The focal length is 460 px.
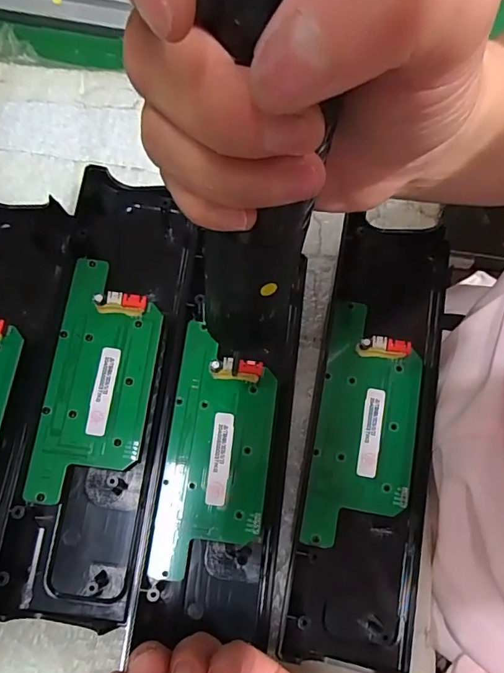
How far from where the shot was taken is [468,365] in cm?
25.7

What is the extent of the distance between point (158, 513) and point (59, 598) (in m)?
0.064

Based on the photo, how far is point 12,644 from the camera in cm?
20.1

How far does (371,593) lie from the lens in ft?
0.732

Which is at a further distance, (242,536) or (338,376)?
(338,376)

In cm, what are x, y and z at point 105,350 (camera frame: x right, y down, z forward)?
(-8.1, 1.1, 25.4)

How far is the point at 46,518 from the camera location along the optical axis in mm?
222

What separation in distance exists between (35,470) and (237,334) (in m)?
0.126

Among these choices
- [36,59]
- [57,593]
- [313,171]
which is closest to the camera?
[313,171]

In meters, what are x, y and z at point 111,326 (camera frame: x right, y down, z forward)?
(-0.079, -0.002, 0.260)

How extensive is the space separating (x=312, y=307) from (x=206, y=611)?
7.18 inches

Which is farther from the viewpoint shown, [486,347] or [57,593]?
[486,347]

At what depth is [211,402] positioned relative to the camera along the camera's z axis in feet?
0.813

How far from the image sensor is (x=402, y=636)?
0.696 ft

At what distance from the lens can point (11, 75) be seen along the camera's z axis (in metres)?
0.335

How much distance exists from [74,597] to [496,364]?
0.239 m

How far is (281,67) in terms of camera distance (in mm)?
98

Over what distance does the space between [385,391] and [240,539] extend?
115 millimetres

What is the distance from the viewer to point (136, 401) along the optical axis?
24.7 cm

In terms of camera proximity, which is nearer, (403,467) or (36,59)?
(403,467)

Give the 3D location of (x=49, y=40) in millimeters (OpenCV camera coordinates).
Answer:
(-142, -199, 359)

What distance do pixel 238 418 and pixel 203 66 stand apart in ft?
0.560

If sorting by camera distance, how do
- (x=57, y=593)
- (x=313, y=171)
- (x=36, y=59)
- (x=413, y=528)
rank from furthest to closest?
1. (x=36, y=59)
2. (x=413, y=528)
3. (x=57, y=593)
4. (x=313, y=171)
